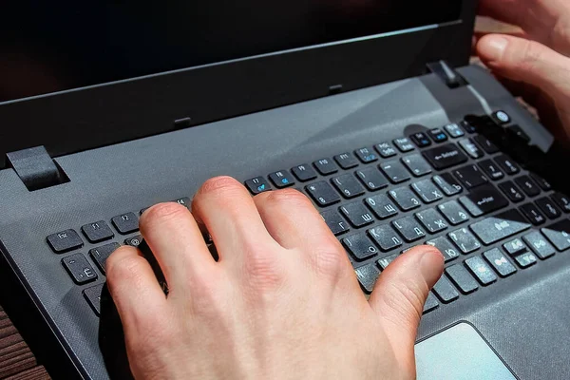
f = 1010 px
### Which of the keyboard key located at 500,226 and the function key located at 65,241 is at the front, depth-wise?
function key

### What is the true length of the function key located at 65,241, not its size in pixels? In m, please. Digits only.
0.017

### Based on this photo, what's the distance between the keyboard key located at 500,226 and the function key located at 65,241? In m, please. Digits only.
0.256

